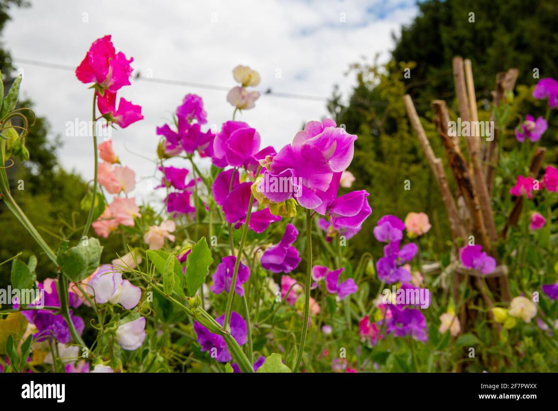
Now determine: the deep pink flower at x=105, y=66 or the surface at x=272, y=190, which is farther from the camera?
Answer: deep pink flower at x=105, y=66
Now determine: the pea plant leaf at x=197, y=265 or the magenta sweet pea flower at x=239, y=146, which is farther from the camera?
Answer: magenta sweet pea flower
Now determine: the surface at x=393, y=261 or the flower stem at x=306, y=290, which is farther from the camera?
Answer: surface at x=393, y=261
